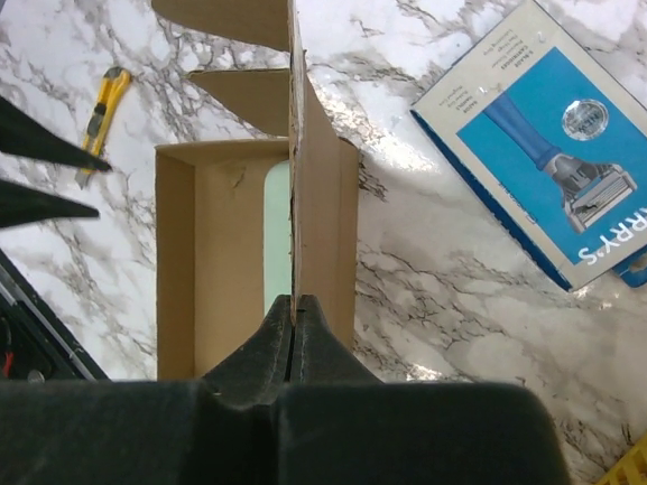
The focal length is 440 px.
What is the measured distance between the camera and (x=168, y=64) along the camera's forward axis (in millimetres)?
472

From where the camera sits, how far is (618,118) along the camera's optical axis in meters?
0.308

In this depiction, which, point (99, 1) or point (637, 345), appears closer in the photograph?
point (637, 345)

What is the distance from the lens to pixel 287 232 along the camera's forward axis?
380 millimetres

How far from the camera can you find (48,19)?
0.531m

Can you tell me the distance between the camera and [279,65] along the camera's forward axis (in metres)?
0.427

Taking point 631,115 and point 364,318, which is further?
point 364,318

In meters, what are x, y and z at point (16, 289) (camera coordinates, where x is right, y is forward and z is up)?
(-0.416, 0.583, -0.064)

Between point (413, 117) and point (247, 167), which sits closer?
point (413, 117)

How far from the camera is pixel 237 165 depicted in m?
0.447

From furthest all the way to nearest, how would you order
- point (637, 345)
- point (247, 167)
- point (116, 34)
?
point (116, 34)
point (247, 167)
point (637, 345)

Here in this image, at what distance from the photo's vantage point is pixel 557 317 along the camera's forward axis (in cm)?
35.4

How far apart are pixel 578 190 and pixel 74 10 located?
571 mm

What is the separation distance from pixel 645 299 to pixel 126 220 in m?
0.506

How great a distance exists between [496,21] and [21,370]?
680mm

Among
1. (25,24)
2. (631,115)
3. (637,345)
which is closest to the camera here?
(631,115)

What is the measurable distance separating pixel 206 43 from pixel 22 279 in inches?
15.72

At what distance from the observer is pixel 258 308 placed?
44.8cm

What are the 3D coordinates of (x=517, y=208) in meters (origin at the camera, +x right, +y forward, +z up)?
(0.147, 0.335, 0.025)

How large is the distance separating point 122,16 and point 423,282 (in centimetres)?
44.0

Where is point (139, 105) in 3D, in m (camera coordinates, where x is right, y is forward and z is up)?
(-0.206, 0.488, 0.153)

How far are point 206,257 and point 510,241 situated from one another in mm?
297

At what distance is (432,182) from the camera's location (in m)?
0.382
